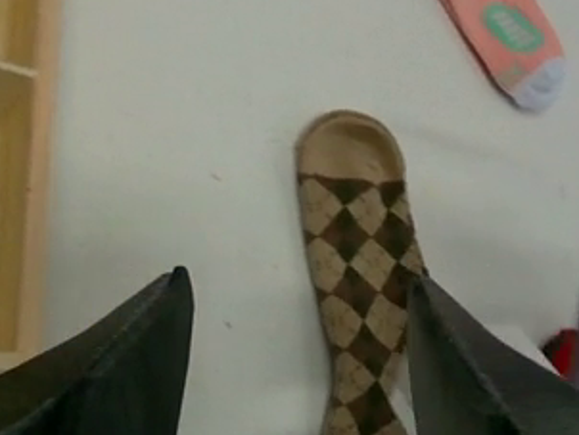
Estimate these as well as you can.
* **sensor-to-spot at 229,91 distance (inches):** 16
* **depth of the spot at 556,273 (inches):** 21
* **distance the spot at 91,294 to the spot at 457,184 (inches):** 11
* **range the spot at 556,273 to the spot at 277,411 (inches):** 11
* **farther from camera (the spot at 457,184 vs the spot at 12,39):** spot at 457,184
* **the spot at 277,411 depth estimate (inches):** 14
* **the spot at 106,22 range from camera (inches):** 15
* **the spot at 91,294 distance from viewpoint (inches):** 13
